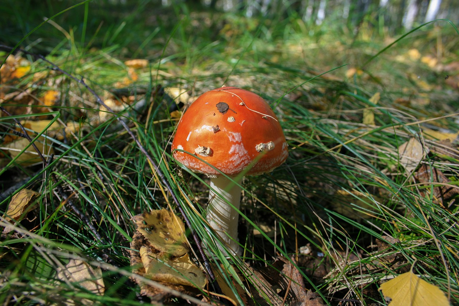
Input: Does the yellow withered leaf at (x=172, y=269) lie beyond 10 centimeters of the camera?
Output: yep
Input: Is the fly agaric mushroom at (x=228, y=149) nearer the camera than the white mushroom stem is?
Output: yep
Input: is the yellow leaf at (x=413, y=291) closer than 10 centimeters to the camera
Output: nope
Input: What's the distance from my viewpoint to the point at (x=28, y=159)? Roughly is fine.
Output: about 26 centimeters
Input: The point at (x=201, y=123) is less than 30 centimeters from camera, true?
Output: yep
